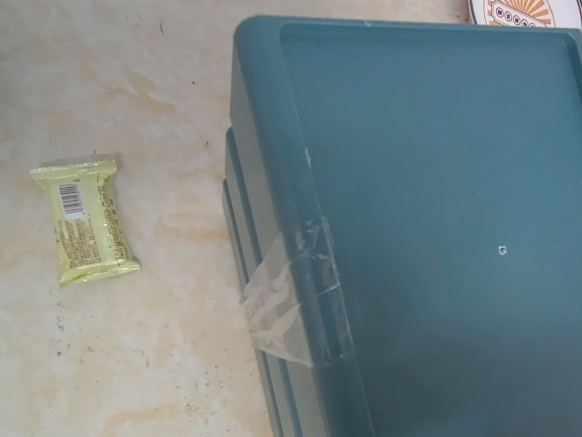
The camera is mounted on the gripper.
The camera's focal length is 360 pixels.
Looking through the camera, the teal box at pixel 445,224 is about 14 centimetres away.
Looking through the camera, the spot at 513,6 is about 47 centimetres away.
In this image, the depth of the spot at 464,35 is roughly 17 centimetres.
